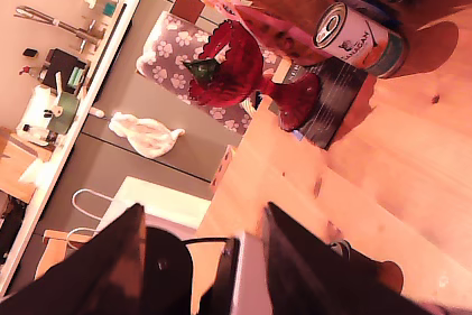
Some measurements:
- The small tin can at pixel (346, 34) — how wide is it in reality? Use millimetres.
- 49 mm
- What would a ruler say the small tin can at pixel (346, 34) is, lengthwise? Use millimetres.
- 100 mm
